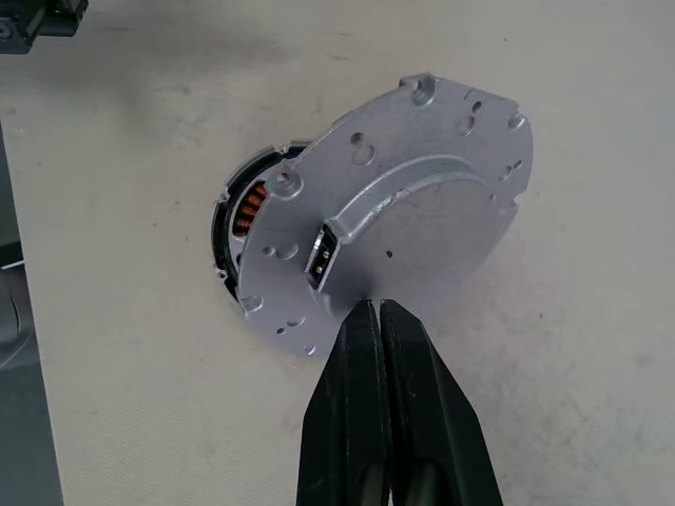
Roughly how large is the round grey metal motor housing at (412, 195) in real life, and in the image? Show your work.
Actual size ≈ 11.8 cm
Opposite edges: (229, 289), (531, 135)
Apparent size = √((531 - 229)² + (289 - 135)²) = 339 px
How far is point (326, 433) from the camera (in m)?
0.063
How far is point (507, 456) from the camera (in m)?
0.157
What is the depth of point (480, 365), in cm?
17.0
